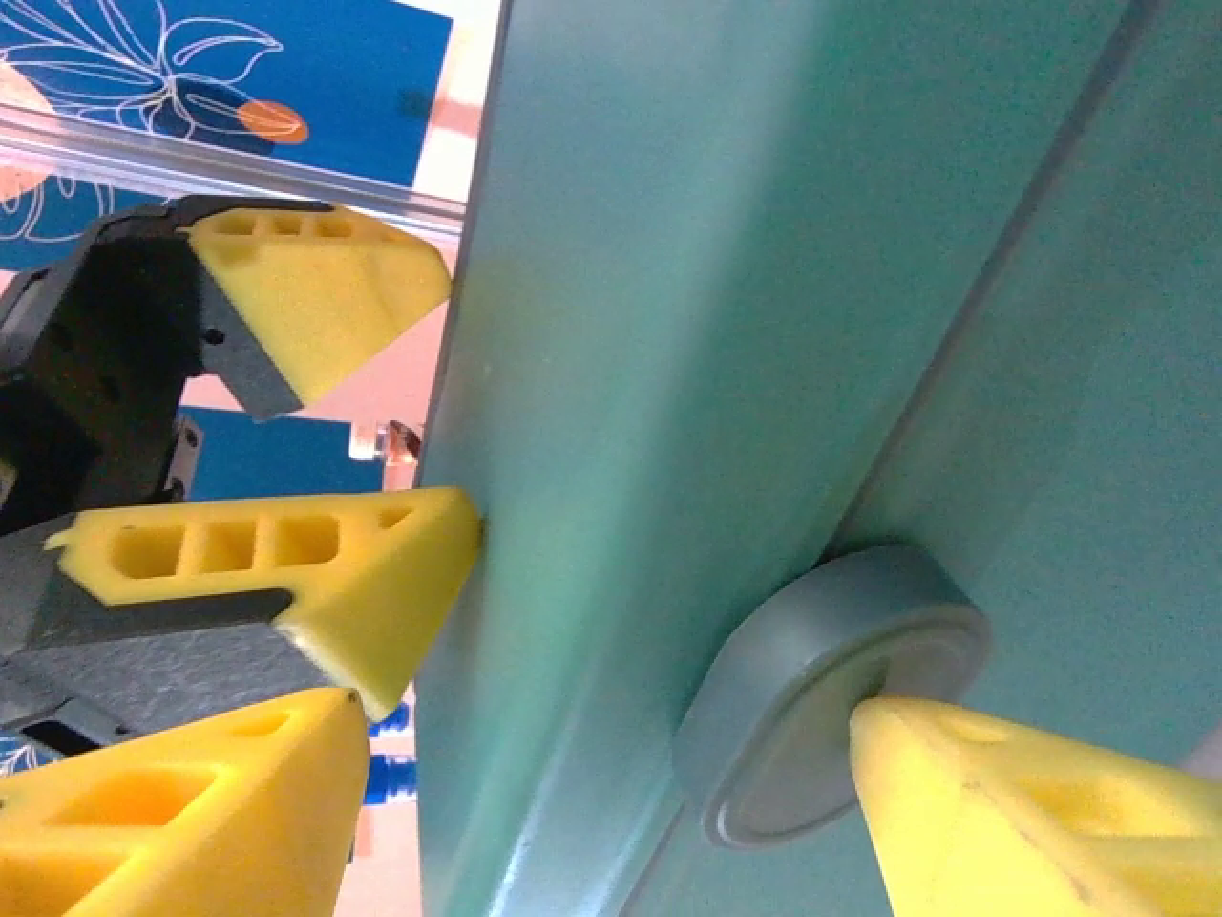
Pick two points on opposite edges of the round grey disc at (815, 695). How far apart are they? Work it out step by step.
Real span ≈ 4.2 cm
Edge pixels: (698, 813), (941, 570)
Span in pixels = √((941 - 698)² + (813 - 570)²) = 344 px
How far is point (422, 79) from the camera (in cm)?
62.3
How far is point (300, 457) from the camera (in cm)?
72.4
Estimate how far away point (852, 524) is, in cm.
8.8
